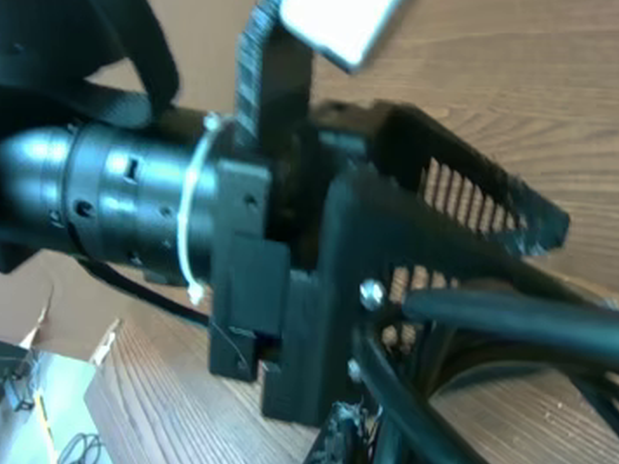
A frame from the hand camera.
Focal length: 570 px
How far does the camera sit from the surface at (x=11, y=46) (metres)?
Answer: 0.161m.
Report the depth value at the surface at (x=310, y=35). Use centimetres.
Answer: 14.7cm.
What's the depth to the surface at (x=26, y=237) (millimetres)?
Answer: 192mm.
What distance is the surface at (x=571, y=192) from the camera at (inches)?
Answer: 16.1in.
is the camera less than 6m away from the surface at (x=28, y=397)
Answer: Yes.
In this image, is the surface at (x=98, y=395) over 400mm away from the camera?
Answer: Yes.
